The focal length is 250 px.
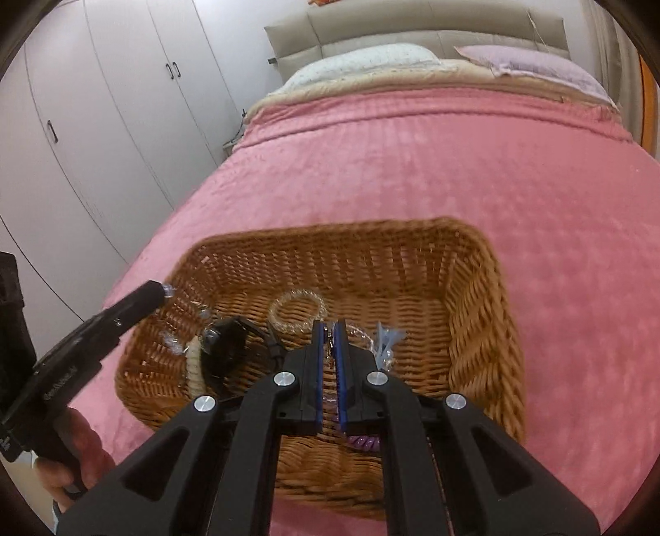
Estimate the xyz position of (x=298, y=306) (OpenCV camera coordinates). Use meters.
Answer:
(-0.027, 0.034, 0.223)

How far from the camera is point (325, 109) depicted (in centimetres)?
77.4

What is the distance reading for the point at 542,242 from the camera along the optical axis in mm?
201

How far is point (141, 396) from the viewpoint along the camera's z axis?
0.148m

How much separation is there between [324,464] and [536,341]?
177 mm

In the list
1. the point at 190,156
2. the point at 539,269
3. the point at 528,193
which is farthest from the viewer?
the point at 190,156

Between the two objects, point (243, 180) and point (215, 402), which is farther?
point (243, 180)

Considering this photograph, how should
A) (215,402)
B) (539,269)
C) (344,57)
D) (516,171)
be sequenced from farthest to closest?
(344,57)
(516,171)
(539,269)
(215,402)

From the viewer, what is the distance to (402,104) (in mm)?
637

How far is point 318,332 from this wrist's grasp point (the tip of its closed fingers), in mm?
19

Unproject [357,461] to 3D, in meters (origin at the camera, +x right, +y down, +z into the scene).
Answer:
(0.017, 0.119, 0.123)

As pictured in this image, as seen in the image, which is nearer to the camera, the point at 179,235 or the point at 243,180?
the point at 179,235

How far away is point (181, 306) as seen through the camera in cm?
22.6

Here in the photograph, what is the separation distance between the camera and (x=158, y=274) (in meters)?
0.361

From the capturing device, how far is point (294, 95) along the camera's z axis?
811mm

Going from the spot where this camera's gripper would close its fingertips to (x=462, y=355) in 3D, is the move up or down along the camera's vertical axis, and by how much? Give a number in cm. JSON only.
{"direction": "down", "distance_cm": 2.0}

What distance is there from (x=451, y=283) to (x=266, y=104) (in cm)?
100.4

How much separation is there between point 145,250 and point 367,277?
49.7cm

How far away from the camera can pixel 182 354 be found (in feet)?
0.694

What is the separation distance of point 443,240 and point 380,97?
2.592 feet

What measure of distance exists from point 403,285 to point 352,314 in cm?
4.8

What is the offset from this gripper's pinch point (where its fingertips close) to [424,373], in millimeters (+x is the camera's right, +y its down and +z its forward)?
(65, 36, 26)

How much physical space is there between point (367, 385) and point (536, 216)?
30.2 cm

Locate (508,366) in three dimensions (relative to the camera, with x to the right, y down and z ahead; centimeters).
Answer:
(8.8, 4.8, 9.4)

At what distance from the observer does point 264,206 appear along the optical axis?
0.402 meters

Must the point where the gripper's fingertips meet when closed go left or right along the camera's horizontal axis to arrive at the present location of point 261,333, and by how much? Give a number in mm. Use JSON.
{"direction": "left", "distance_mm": 48}
